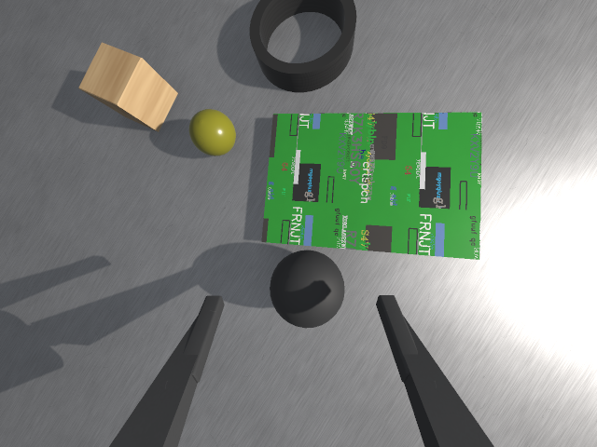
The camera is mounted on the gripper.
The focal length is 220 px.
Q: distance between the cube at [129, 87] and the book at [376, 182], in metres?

0.227 metres.

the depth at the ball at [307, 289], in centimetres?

14.0 centimetres.

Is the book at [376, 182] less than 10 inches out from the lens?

Yes.

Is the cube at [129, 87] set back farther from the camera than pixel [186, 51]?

No.

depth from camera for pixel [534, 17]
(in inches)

7.4 inches.

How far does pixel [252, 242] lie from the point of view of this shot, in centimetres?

20.6 centimetres.

